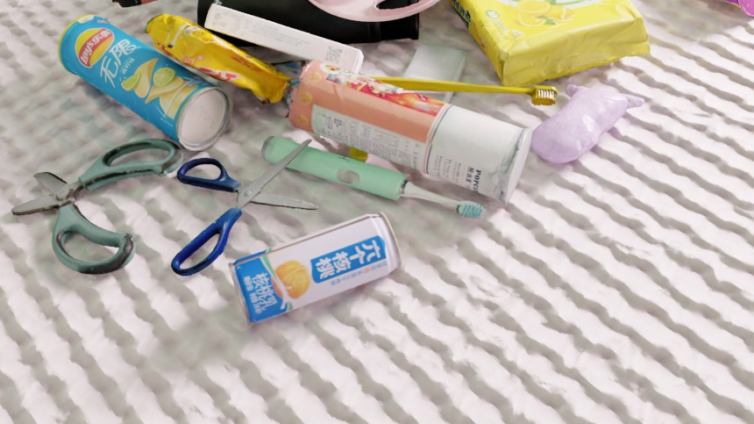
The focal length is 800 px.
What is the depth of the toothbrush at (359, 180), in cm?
74.3
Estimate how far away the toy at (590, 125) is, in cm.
76.1
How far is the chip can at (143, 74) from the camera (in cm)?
84.5
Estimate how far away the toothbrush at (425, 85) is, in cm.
79.4
